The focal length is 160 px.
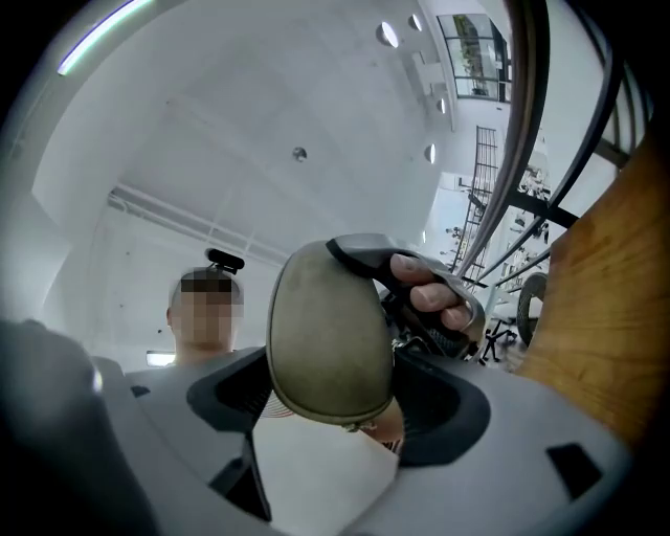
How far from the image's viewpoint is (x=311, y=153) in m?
2.425

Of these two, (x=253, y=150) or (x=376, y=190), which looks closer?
(x=253, y=150)

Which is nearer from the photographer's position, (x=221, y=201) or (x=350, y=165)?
(x=221, y=201)

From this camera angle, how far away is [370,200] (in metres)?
4.008

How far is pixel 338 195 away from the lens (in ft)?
10.651

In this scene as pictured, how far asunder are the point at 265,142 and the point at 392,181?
3.674 m

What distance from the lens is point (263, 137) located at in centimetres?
177.7

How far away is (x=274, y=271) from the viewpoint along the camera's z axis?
8.661ft

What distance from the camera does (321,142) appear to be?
2472 millimetres

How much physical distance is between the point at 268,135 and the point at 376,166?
9.385 feet

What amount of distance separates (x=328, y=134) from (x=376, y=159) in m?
1.617

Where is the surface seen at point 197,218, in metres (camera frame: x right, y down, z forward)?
(-1.680, -0.666, 1.544)

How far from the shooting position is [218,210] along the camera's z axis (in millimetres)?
1734

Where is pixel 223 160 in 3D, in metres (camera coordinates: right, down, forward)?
(-1.422, -1.442, 1.552)

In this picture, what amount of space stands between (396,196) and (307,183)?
2999 mm

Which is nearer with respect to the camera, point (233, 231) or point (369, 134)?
point (233, 231)

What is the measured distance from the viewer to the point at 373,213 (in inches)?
169.42
